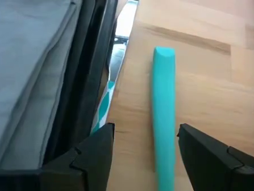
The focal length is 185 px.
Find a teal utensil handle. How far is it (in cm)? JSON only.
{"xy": [162, 114], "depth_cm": 13.7}
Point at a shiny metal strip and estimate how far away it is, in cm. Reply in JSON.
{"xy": [122, 28], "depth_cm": 17.1}
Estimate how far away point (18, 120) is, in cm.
12.2
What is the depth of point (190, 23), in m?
0.187
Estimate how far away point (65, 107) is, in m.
0.131
